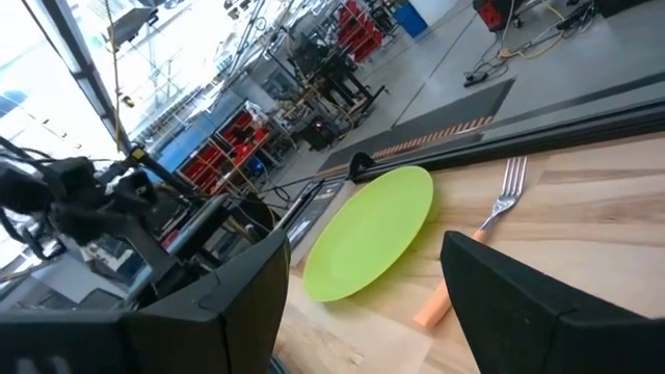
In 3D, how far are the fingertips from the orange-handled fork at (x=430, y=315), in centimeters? 22.2 centimetres
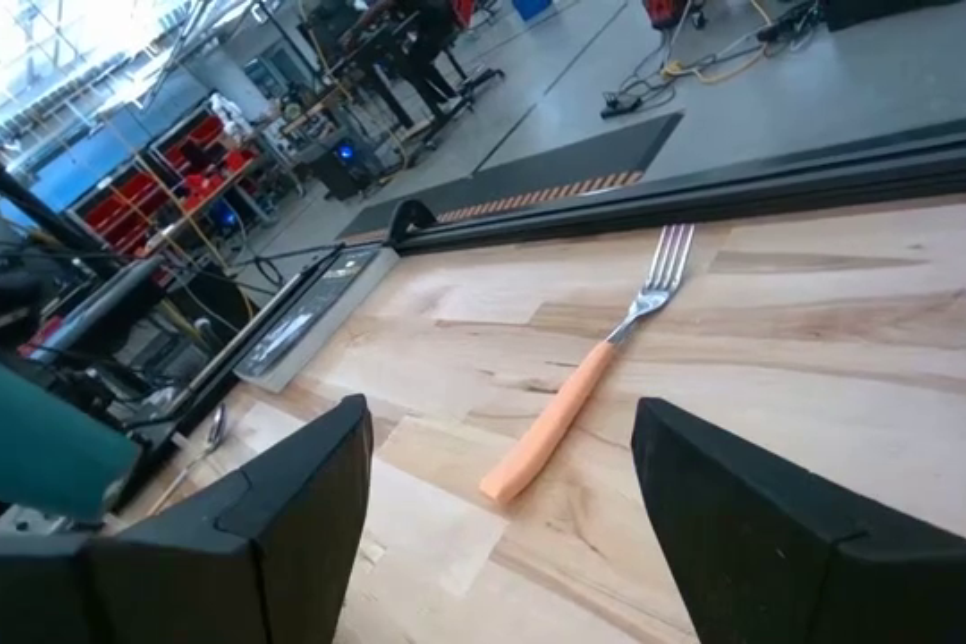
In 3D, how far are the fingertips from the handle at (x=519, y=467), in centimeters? 19.8 centimetres
